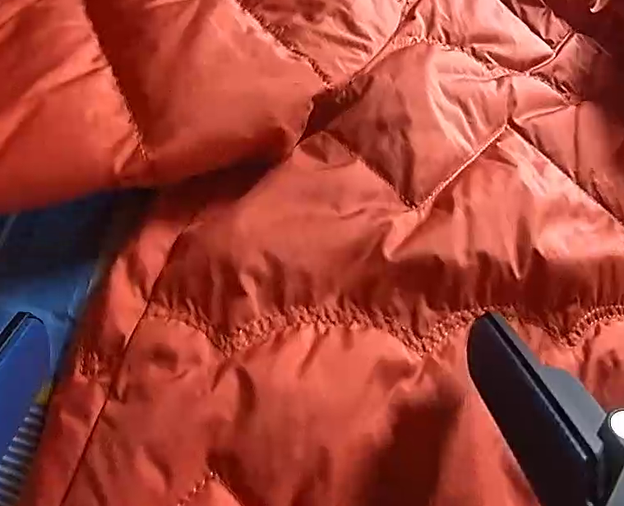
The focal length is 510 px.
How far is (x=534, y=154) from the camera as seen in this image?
186mm

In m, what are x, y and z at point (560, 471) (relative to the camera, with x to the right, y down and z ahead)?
(0.044, 0.039, 0.075)

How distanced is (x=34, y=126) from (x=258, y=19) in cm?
10.1

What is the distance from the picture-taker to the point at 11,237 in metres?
0.140

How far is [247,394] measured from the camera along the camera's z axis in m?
0.113

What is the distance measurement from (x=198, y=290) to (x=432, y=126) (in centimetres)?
9.9

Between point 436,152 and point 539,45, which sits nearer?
point 436,152

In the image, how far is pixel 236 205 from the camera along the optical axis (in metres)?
0.147

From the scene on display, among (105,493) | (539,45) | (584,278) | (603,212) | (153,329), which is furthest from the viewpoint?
(539,45)

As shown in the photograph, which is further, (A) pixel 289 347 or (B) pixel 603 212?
(B) pixel 603 212

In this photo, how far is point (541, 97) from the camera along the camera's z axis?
0.687ft

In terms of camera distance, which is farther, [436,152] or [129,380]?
[436,152]

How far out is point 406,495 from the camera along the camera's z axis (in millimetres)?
105

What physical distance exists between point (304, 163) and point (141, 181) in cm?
5.2

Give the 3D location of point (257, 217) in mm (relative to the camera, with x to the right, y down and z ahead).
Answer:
(-15, -10, 143)

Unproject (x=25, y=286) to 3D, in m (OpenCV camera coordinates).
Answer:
(-0.084, 0.012, 0.134)

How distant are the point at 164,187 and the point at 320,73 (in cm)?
6.8

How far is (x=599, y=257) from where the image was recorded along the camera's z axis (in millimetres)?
148

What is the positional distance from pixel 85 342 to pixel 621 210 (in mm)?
193

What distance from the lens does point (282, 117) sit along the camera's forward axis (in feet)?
0.508

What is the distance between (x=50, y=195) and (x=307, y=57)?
3.94 inches

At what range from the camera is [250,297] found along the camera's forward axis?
12.8cm

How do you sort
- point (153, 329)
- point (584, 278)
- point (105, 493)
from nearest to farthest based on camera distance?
point (105, 493) < point (153, 329) < point (584, 278)
